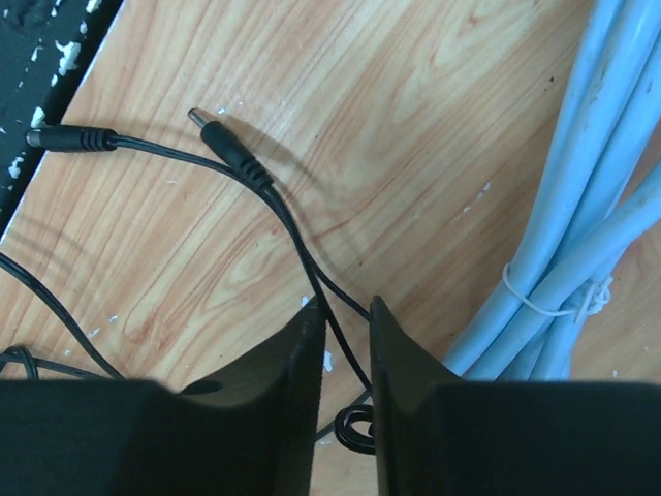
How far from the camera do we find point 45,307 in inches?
6.99

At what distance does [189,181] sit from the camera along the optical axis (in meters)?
0.150

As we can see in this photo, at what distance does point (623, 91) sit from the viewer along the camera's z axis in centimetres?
8.6

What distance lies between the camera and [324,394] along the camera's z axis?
0.593 feet

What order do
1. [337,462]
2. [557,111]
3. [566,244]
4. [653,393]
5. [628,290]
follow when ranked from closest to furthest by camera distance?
[653,393], [566,244], [557,111], [628,290], [337,462]

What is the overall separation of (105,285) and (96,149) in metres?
0.056

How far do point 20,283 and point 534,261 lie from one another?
0.180m

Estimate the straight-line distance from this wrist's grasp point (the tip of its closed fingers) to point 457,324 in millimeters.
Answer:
44

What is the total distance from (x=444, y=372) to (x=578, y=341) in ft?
0.348

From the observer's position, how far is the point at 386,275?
0.156m

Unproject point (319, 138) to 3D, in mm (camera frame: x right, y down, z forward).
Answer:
(-3, -34, 140)

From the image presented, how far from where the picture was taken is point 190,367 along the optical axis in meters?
0.182

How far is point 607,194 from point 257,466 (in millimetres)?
90

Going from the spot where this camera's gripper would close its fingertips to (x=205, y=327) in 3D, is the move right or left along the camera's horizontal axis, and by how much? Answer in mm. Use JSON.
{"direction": "left", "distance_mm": 53}

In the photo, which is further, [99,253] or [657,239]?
[99,253]

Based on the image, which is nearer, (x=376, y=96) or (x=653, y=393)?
(x=653, y=393)

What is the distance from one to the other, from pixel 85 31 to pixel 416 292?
0.132m

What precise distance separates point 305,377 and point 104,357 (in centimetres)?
12.6

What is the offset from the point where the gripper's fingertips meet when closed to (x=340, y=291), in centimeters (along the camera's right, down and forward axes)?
(-0.2, -0.3, 1.1)

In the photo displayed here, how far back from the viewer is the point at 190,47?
133 millimetres

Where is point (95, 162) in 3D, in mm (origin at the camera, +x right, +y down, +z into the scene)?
(-77, -28, 151)

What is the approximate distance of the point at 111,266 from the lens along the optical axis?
0.167 metres

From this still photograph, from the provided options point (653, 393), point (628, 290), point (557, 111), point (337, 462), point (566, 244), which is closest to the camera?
point (653, 393)

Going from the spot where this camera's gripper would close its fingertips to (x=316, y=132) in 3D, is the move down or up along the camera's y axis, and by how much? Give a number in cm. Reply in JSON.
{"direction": "up", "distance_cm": 5.5}

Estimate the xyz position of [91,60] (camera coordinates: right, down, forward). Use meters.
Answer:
(-0.072, -0.057, 0.139)

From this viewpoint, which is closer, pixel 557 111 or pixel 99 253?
pixel 557 111

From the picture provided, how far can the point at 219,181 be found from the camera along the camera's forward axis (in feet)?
0.489
